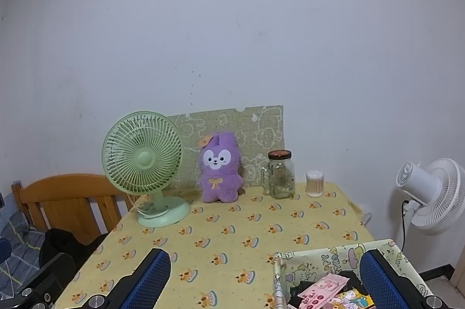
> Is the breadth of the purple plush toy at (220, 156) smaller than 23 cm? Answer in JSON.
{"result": true}
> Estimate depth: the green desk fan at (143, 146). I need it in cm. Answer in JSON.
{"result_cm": 50.4}
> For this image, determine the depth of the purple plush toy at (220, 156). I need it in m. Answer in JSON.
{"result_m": 0.720}
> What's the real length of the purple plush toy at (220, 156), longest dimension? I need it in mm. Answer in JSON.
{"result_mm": 222}
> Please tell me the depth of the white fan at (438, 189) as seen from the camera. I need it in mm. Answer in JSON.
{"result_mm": 647}
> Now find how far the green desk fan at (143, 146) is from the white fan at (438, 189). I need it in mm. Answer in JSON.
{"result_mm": 893}
